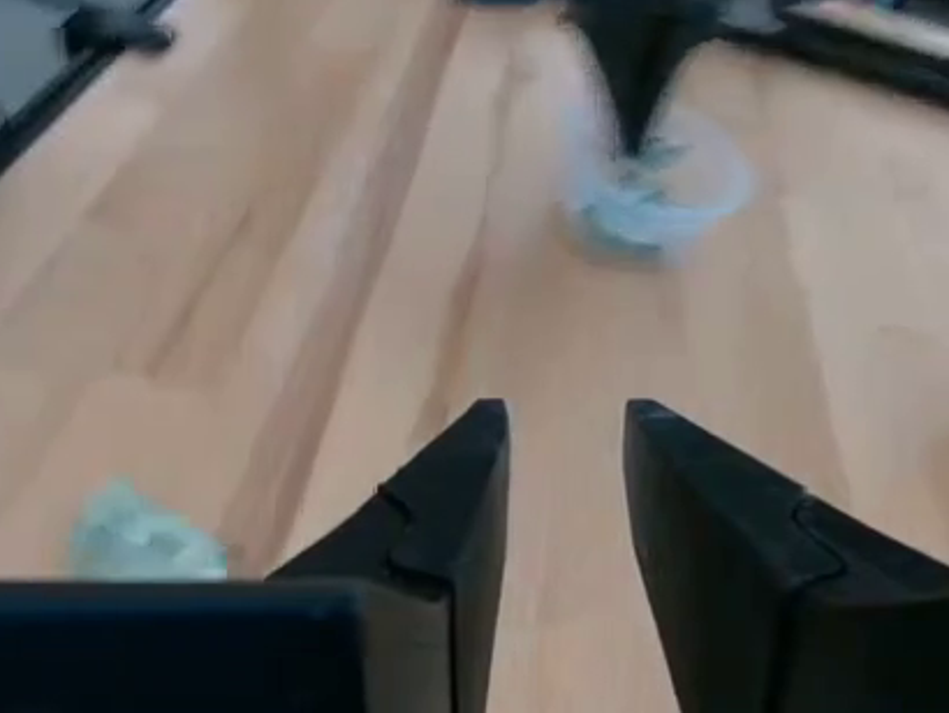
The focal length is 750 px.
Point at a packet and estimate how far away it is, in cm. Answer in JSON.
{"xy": [144, 533], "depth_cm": 25.4}
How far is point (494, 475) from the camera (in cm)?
8.0
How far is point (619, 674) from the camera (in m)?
0.263
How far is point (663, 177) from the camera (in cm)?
40.8
